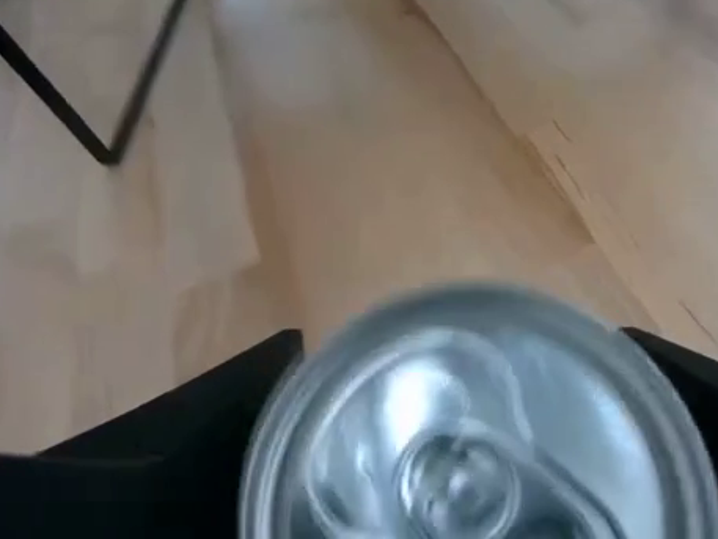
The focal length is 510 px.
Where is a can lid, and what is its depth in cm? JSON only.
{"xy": [481, 420], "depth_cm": 7.5}
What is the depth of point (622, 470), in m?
0.071
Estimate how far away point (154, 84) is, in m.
0.335
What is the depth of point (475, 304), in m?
0.081
